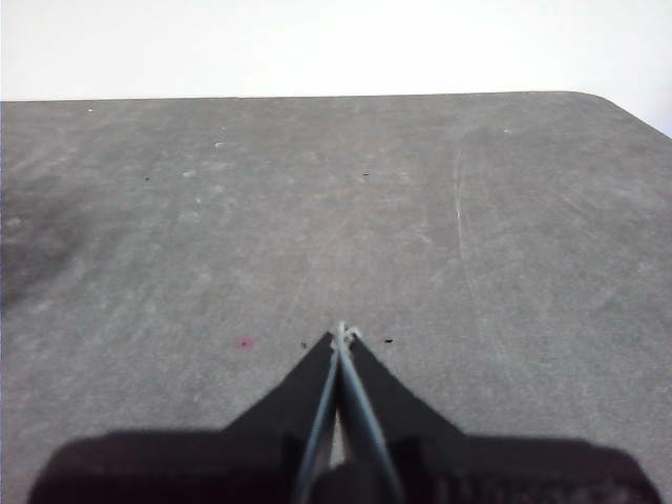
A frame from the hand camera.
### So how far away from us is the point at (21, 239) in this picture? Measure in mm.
395 millimetres

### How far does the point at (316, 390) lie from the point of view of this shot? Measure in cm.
9.4 centimetres

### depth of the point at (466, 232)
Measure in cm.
40.0 centimetres

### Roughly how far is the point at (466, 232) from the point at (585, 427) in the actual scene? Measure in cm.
19.0 centimetres

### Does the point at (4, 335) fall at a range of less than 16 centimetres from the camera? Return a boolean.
False

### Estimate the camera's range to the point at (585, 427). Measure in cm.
24.5 centimetres

